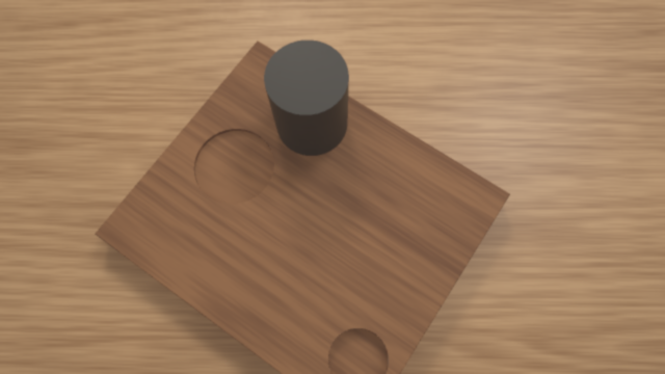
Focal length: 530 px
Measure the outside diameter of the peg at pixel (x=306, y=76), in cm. 4.4 cm
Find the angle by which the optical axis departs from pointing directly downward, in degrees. 18 deg
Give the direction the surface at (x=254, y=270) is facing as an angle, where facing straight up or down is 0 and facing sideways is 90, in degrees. 0 deg
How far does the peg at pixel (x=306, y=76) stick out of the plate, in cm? 5.7 cm
